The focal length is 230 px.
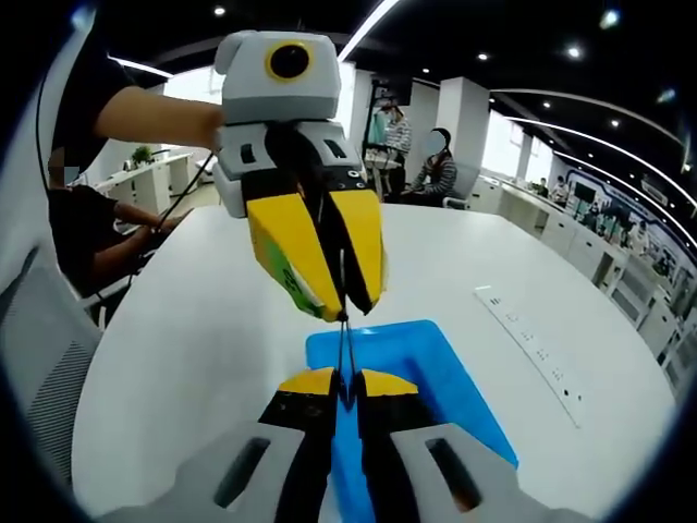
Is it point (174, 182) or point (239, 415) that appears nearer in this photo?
point (239, 415)

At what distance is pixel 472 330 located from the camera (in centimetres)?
26.8

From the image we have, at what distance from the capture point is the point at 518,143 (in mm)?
3963

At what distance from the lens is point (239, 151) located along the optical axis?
95 mm

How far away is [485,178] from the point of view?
274.1 cm

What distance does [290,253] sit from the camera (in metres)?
0.069

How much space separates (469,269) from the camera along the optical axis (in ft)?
1.339

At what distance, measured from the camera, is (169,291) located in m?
0.259

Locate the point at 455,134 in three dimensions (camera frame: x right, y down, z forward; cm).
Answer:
(182.6, -227.2, 318.6)

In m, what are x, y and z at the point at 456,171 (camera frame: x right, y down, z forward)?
(0.988, -0.875, 1.830)

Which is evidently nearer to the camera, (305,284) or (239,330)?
(305,284)

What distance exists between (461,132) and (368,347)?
14.021 feet

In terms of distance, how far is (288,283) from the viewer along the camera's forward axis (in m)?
0.075

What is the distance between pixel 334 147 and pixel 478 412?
0.208 metres

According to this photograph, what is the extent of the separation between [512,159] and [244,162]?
6.275 m

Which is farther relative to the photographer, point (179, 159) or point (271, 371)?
point (179, 159)

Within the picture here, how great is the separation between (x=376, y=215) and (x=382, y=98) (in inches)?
75.43

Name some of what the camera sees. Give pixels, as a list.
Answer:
- thin metal tweezers (344, 354)
